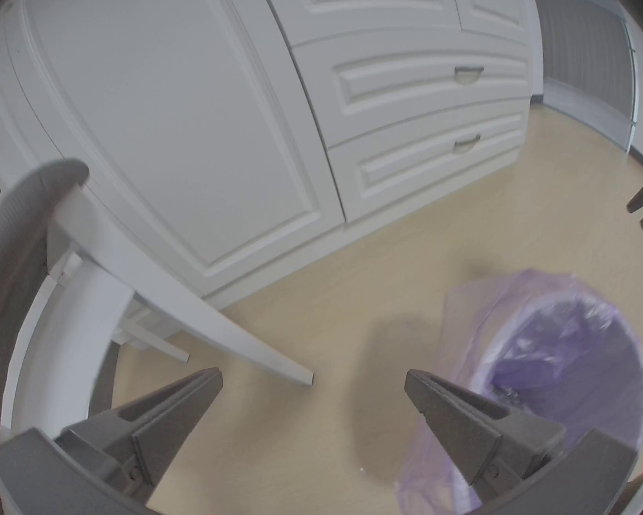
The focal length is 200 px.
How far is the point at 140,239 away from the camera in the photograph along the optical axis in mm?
317

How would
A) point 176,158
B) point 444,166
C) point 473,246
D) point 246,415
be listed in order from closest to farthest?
1. point 176,158
2. point 246,415
3. point 473,246
4. point 444,166

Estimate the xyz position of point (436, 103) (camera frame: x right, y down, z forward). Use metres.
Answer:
(0.254, -0.340, 0.354)

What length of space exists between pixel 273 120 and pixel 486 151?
24.71 inches

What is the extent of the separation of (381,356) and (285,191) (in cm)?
36.4

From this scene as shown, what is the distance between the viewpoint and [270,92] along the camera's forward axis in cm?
26.3

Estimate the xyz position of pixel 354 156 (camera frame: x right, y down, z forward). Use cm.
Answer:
(6.6, -20.2, 38.5)

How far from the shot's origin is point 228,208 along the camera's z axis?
0.36 metres

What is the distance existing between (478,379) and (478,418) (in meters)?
0.09

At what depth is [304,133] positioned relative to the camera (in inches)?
12.80

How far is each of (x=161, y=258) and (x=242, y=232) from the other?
18.7 centimetres

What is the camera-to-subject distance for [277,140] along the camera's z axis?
31.8 cm

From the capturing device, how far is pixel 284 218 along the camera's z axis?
42.2 cm

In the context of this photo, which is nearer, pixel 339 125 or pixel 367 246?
pixel 339 125

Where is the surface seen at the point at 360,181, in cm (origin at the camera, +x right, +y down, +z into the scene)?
(8.6, -16.5, 42.9)

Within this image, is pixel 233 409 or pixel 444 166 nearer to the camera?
pixel 233 409

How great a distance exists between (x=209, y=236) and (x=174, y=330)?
376 mm

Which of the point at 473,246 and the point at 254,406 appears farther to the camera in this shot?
the point at 473,246

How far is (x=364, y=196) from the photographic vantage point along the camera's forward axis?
455 mm

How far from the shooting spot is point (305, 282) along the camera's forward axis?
20.30 inches

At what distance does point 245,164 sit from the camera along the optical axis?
0.32 m

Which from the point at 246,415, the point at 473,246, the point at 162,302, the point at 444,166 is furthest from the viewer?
the point at 444,166

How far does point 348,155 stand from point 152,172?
35.4 cm
